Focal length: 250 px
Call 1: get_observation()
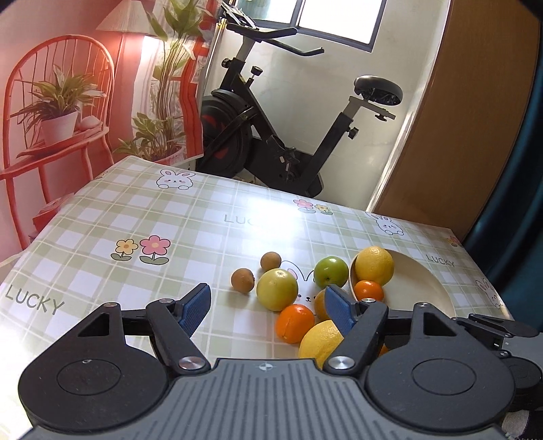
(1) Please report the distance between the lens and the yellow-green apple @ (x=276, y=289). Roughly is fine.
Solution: ~254 millimeters
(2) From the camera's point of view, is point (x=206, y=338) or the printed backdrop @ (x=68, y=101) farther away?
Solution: the printed backdrop @ (x=68, y=101)
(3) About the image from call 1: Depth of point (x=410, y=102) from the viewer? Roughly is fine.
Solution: ~957 millimeters
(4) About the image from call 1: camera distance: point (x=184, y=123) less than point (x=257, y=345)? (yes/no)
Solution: no
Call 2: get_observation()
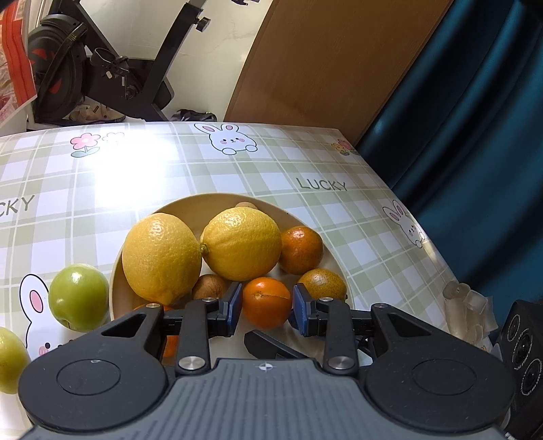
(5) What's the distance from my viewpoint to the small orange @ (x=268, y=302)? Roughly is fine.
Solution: ~143 millimeters
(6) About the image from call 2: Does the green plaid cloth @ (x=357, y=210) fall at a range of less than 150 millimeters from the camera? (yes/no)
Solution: no
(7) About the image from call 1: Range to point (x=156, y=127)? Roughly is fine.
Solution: ~918 millimeters
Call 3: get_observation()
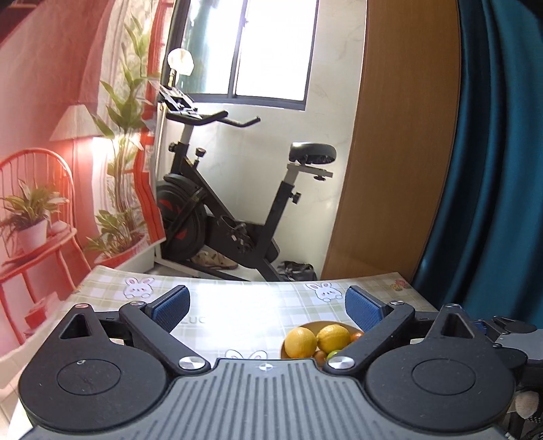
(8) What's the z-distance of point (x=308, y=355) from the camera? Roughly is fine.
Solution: ~372 millimeters
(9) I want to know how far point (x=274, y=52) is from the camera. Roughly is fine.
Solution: ~1248 millimeters
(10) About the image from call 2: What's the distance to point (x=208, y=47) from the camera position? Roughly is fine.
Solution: ~839 millimeters
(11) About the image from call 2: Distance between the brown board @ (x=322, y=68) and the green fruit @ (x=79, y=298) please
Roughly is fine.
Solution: ~522 millimeters
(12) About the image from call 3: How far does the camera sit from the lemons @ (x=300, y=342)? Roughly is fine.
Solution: ~379 millimeters
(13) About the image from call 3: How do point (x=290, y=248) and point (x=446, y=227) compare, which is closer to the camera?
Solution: point (x=446, y=227)
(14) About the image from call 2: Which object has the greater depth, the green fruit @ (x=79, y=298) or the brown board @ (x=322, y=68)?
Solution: the brown board
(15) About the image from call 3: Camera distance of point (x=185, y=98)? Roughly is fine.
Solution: ~1162 millimeters
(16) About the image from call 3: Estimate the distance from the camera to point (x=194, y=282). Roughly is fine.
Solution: ~577 millimeters
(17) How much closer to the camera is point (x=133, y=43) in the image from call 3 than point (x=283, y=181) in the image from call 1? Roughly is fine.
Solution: 454 millimeters
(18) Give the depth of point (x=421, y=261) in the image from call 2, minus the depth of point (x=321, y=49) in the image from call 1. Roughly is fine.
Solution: -622 millimeters
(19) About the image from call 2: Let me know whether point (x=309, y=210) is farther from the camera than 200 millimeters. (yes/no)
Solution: yes
